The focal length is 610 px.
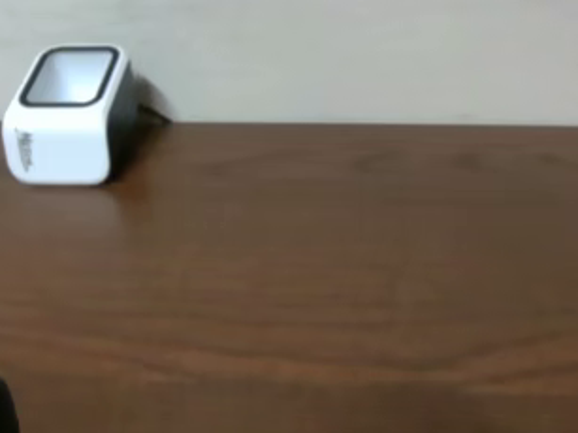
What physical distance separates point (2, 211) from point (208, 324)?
0.750 feet

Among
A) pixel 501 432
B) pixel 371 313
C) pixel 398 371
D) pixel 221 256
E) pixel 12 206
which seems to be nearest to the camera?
pixel 501 432

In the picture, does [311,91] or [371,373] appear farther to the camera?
[311,91]

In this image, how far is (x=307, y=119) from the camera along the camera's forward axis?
60.4cm

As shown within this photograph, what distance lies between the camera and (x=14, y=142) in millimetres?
489

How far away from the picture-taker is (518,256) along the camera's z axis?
0.40m

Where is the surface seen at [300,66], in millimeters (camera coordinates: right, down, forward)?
(11, -142, 576)

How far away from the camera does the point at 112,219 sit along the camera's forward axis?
0.47m

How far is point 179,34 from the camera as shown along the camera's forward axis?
22.45 inches

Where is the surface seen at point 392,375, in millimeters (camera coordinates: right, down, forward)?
(54, 82, 316)

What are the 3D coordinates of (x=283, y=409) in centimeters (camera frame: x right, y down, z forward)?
(-0.2, 9.5, 30.2)

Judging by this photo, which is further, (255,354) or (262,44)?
(262,44)

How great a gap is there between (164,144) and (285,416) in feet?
1.15

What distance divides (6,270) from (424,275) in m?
0.28

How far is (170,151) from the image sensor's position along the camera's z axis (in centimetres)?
56.6

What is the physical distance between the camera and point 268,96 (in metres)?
0.59

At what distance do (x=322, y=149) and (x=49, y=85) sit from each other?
23.8 cm

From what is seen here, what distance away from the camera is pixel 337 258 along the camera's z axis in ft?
1.33

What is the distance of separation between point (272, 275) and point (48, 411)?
0.15 metres

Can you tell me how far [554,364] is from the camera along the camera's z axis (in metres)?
0.31

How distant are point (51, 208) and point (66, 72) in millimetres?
120

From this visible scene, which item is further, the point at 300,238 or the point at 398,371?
the point at 300,238

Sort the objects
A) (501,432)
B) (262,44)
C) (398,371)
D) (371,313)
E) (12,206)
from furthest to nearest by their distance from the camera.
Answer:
(262,44) → (12,206) → (371,313) → (398,371) → (501,432)
